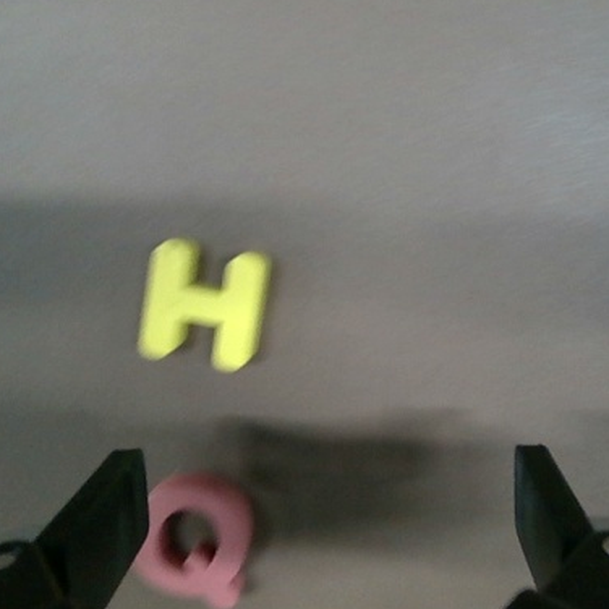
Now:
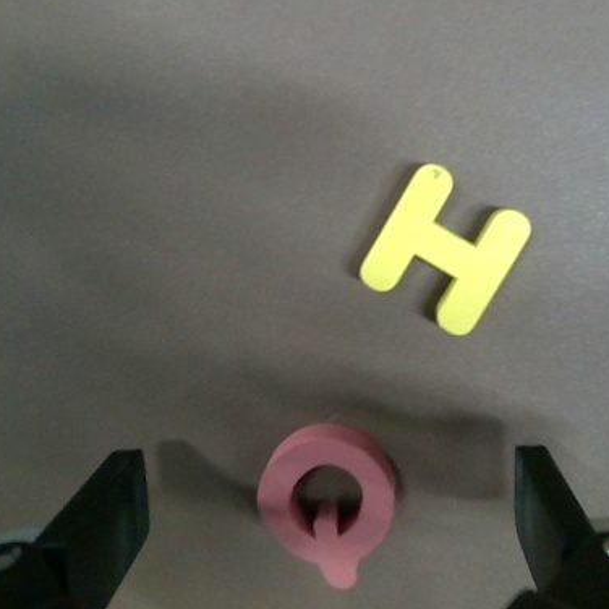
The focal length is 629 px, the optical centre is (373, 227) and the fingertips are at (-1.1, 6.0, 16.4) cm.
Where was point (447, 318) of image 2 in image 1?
[224, 360]
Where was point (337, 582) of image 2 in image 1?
[219, 605]
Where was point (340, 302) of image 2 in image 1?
[138, 376]
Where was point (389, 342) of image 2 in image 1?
[194, 394]
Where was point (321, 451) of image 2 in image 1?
[178, 497]
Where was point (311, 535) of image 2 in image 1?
[189, 572]
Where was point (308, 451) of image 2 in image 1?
[168, 499]
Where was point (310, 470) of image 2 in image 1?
[171, 515]
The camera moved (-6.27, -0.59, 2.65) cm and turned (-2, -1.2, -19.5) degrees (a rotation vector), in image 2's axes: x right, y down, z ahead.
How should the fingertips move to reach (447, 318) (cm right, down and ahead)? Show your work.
Same point in image 1: (224, 360)
Lens distortion: small
Corrected for the turn = (224, 360) rotated by (2, 1.2, 19.5) degrees = (207, 283)
Parallax in x = 207 - 447 = -240 px
Pixels from centre = 207 - 373 = -166 px
Depth = (focal length · move right - pixels from centre · move ahead) / parallax = (629 · (-6.27) - (-166) · 2.65) / (-240) = (-3943.83 - (-439.9)) / (-240) = -3503.93 / (-240) = 14.6 cm
Right of the camera = (x - centre x) · depth / focal length = (447 - 373) · 14.6 / 629 = 1.7 cm
Down from the camera = (y - centre y) · depth / focal length = (318 - 227) · 14.6 / 629 = 2.1 cm
From the fingertips = (right, down, depth) - fingertips = (1.7, 2.1, 14.6) - (-1.1, 6.0, 16.4) = (2.8, -3.9, -1.8) cm
Between the fingers? no
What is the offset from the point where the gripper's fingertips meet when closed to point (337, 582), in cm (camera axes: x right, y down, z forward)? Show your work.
Same point in image 1: (219, 605)
Lens distortion: small
Corrected for the turn = (219, 605) rotated by (2, 1.2, 19.5) degrees = (125, 505)
Parallax in x = 125 - 337 = -212 px
Pixels from centre = 125 - 373 = -248 px
Depth = (focal length · move right - pixels from centre · move ahead) / parallax = (629 · (-6.27) - (-248) · 2.65) / (-212) = (-3943.83 - (-657.2)) / (-212) = -3286.63 / (-212) = 15.5 cm
Right of the camera = (x - centre x) · depth / focal length = (337 - 373) · 15.5 / 629 = -0.9 cm
Down from the camera = (y - centre y) · depth / focal length = (582 - 227) · 15.5 / 629 = 8.7 cm
From the fingertips = (right, down, depth) - fingertips = (-0.9, 8.7, 15.5) - (-1.1, 6.0, 16.4) = (0.2, 2.7, -0.9) cm
Between the fingers? no
